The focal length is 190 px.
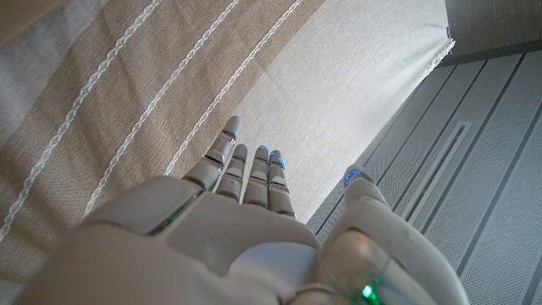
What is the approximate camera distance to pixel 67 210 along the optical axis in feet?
1.300

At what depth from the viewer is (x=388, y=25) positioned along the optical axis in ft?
2.184

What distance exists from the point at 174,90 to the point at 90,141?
7.72 inches

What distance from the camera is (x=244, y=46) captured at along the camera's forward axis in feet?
1.614

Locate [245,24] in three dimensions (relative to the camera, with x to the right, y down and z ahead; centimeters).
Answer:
(-7.4, -31.8, 48.2)

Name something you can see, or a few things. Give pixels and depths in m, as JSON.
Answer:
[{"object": "grey wall panel", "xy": [482, 169], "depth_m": 0.971}]

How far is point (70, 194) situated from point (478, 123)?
1.792 m

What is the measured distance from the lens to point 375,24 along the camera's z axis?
0.643 meters

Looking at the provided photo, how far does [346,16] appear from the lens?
1.947ft

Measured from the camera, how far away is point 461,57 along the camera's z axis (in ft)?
4.701

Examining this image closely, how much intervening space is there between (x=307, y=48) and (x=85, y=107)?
553 mm

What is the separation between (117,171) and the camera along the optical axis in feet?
1.387

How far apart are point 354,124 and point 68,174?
80.0cm

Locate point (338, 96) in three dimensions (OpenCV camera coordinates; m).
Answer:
(0.220, -0.200, 0.649)

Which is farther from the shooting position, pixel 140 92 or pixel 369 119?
pixel 369 119

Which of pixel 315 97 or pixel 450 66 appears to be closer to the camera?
pixel 315 97

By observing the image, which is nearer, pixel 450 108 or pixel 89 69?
pixel 89 69

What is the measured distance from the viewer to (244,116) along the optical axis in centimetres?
52.8
